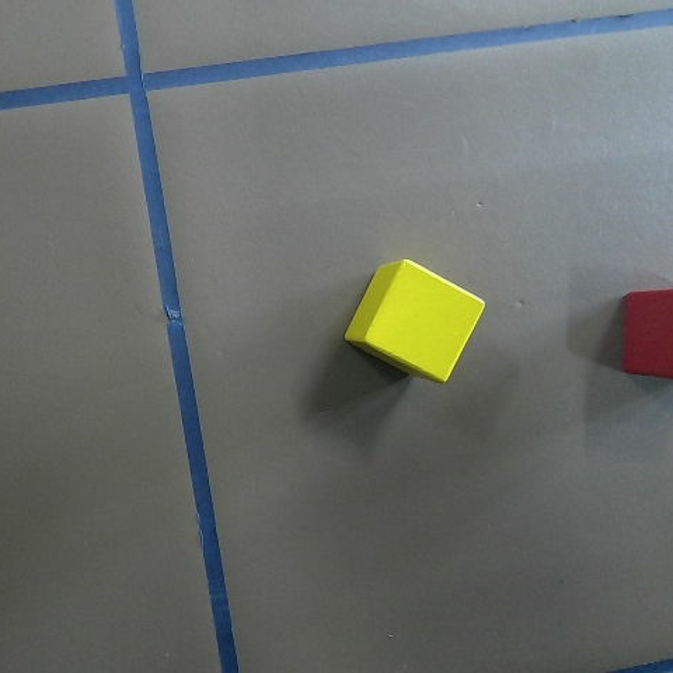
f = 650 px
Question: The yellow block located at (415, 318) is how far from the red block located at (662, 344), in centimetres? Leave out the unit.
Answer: 14.8

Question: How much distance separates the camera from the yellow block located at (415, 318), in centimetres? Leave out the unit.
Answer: 33.5

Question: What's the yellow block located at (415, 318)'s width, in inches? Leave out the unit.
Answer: 2.3

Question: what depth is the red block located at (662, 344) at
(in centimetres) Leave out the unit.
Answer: 36.3

